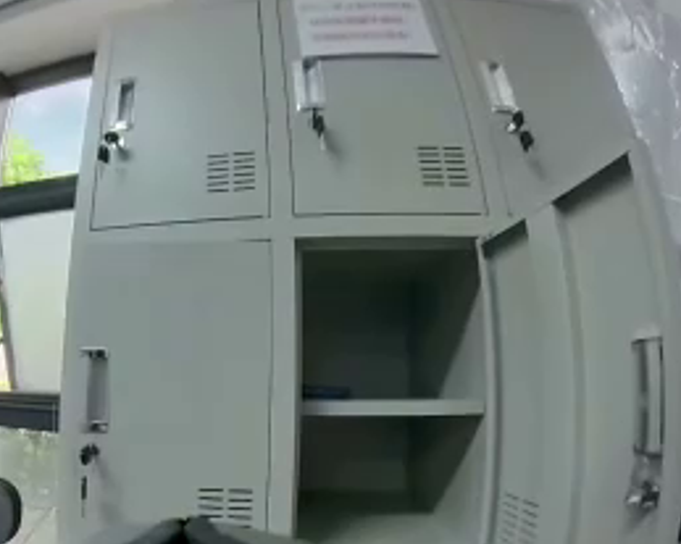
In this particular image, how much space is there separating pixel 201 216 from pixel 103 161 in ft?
0.547

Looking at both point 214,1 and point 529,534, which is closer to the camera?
point 529,534

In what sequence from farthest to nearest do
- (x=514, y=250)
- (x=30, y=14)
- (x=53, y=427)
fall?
(x=30, y=14) > (x=53, y=427) > (x=514, y=250)

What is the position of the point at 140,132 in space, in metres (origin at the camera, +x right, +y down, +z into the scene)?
(-0.283, -0.219, 0.533)

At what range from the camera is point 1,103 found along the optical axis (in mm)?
1246

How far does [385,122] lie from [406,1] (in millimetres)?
267

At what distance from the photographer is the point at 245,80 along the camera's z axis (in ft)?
1.893

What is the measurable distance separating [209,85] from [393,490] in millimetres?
848

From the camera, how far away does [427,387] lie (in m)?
0.768

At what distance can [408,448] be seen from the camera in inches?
32.65

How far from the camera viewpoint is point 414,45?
62.6 centimetres

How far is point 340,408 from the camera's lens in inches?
19.44

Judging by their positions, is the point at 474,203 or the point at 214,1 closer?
the point at 474,203

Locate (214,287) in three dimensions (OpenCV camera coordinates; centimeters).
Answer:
(-15.4, 1.8, 47.8)

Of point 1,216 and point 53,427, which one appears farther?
point 1,216

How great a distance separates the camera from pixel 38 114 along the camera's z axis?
4.320ft

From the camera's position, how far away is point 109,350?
1.379ft

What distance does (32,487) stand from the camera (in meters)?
1.010

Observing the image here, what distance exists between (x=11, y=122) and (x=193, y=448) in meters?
1.738

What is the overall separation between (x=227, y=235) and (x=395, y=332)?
50.2 cm

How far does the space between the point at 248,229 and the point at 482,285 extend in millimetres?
307

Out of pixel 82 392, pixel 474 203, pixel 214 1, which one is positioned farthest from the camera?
pixel 214 1

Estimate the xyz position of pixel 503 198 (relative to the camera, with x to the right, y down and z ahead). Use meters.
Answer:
(0.225, -0.101, 0.570)
